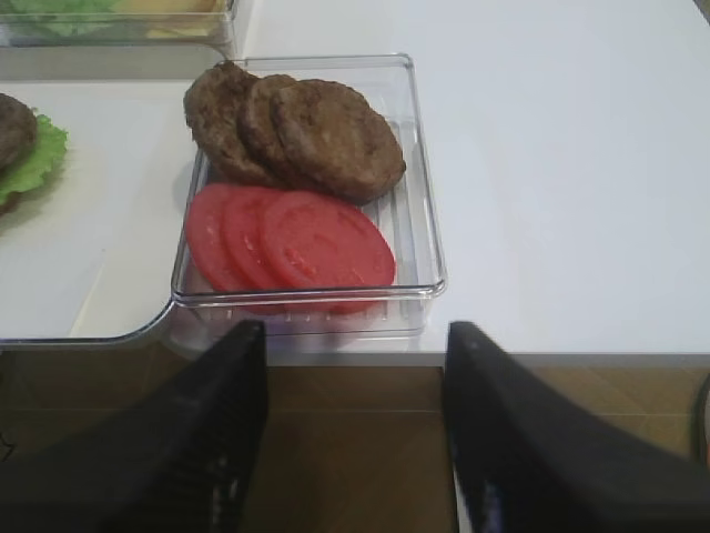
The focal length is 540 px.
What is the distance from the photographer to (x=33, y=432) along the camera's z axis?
111.8 cm

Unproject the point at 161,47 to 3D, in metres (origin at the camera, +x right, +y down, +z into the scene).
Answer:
(-0.150, -0.154, 0.416)

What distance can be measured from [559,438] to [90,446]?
5.9 cm

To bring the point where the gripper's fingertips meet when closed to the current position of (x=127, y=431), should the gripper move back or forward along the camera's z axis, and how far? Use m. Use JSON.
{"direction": "back", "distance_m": 0.051}

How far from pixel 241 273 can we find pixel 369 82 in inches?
7.16

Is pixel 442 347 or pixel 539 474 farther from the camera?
pixel 442 347

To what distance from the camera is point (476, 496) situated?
0.10 metres

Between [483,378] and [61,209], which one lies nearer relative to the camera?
[483,378]

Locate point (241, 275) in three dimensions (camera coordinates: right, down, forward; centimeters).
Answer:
(-5.8, 1.3, 26.8)

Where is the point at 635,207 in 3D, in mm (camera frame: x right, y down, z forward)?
(179, -28, 354)

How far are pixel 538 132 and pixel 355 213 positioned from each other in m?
0.16

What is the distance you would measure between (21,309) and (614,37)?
491 millimetres

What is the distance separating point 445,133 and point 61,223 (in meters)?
0.27

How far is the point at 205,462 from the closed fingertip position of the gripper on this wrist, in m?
0.05

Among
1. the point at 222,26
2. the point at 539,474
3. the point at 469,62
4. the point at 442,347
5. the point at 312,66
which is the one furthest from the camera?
the point at 469,62

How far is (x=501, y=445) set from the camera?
0.266 feet

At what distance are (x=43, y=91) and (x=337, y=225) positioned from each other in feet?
0.91

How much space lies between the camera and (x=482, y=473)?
0.09m

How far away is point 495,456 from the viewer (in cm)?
8.5

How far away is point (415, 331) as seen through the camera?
29.9cm

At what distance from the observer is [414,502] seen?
1033mm

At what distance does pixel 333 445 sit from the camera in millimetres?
1097

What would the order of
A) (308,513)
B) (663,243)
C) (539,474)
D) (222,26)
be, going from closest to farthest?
1. (539,474)
2. (663,243)
3. (222,26)
4. (308,513)

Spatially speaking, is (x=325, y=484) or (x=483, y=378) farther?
(x=325, y=484)

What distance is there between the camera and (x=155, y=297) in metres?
0.31

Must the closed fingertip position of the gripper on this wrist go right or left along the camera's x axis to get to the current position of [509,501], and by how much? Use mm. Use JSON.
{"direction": "right", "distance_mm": 22}

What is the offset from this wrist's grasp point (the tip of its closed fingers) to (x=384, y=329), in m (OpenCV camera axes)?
(0.015, 0.018, 0.175)
